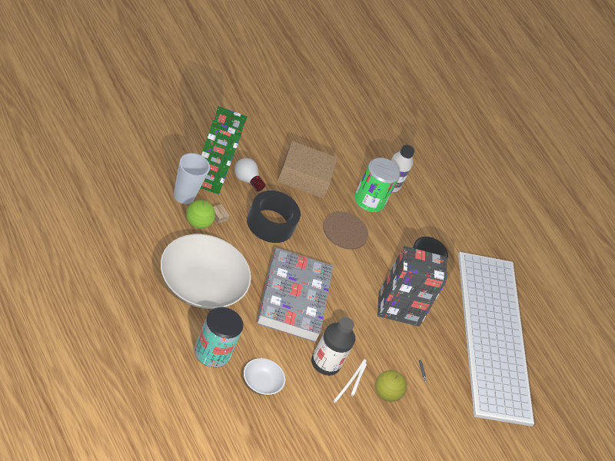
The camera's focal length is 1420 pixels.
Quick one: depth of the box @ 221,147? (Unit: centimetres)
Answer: about 300cm
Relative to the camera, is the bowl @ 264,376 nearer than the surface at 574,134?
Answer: yes
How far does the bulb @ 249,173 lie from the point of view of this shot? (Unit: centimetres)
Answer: about 312cm
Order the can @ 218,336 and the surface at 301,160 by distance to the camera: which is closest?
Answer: the can @ 218,336
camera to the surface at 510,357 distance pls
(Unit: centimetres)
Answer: about 303cm
